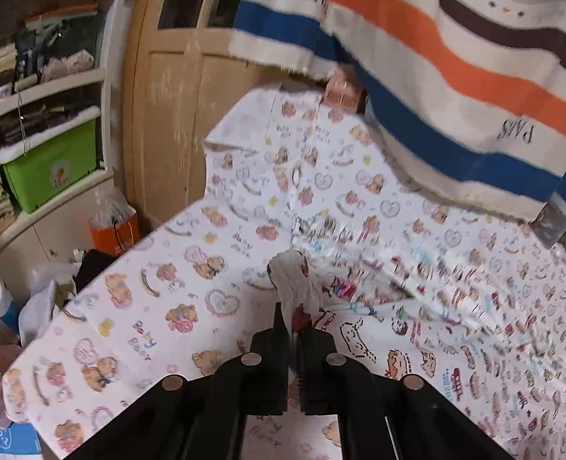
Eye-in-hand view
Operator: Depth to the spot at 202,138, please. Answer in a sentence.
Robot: The depth is 80.6 cm.
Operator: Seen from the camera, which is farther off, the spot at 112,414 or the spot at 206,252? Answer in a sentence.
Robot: My answer is the spot at 206,252.
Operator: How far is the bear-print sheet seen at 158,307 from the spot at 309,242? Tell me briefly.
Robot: Estimated: 21.6 cm.
